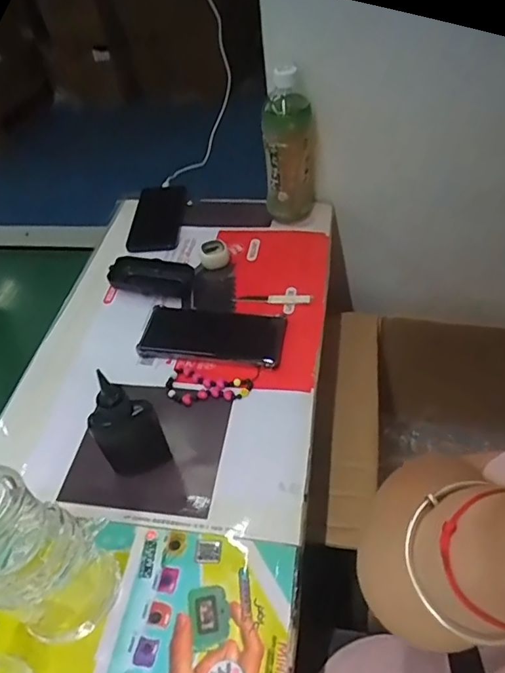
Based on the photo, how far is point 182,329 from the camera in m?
0.612

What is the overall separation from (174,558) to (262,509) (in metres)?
0.086

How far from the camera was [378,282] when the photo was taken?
40.46 inches

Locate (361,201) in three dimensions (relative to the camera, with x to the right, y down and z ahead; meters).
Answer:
(0.171, -0.211, 0.798)

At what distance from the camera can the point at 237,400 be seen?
54.0 centimetres

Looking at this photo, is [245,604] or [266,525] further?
[266,525]

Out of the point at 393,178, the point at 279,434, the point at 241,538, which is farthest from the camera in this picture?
the point at 393,178

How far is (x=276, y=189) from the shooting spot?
28.03 inches

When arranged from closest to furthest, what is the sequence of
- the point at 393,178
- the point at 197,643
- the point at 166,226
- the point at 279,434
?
1. the point at 197,643
2. the point at 279,434
3. the point at 393,178
4. the point at 166,226

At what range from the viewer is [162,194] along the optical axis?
32.30 inches

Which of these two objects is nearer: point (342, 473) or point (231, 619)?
point (231, 619)

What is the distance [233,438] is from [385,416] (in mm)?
526

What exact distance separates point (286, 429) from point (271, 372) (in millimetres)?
73

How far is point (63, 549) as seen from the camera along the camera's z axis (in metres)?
0.349

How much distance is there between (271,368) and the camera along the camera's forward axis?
56.4cm

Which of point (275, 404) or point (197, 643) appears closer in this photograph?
point (197, 643)

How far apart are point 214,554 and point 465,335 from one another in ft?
1.700

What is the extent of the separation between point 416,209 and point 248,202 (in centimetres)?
25.0

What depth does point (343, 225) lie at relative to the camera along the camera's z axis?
2.971 feet

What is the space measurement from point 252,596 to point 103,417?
190 millimetres

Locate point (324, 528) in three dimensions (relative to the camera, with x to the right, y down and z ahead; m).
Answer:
(0.077, 0.206, 0.545)

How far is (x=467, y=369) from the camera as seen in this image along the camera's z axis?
833 mm

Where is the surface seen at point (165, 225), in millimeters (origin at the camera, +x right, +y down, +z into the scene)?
(-129, -166, 758)
